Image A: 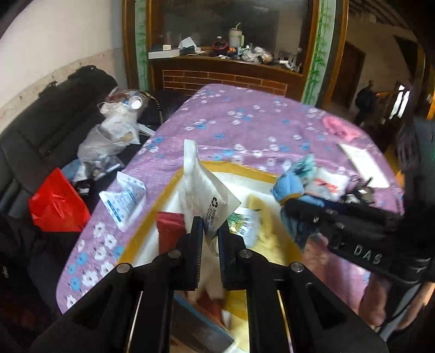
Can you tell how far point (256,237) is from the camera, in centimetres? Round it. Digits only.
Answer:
19
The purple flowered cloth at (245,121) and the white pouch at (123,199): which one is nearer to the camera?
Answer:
white pouch
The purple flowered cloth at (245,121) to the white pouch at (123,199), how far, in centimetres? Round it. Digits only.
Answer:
37
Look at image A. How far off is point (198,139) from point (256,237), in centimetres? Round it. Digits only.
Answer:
25
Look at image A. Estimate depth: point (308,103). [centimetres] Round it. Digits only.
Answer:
117
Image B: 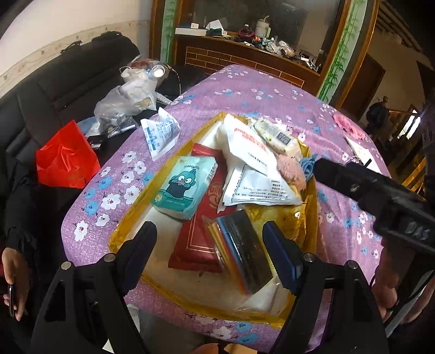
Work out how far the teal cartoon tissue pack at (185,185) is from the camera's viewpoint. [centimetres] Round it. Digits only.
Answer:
18
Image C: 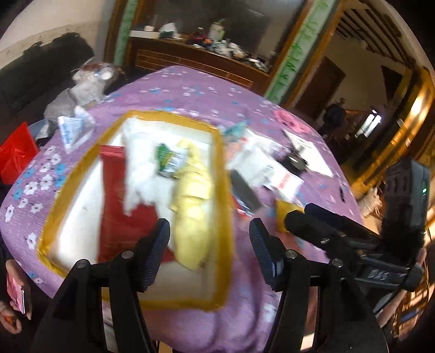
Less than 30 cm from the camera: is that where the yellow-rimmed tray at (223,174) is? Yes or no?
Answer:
Yes
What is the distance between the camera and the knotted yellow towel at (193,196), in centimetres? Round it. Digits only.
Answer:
19
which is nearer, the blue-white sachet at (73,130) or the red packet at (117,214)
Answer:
red packet
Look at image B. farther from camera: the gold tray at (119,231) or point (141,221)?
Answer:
point (141,221)
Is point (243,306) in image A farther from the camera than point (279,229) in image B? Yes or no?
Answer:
Yes
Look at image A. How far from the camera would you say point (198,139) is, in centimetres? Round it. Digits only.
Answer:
36
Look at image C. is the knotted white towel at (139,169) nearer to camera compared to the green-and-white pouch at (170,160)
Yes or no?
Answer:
Yes
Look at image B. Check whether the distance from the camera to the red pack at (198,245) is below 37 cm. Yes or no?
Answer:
Yes
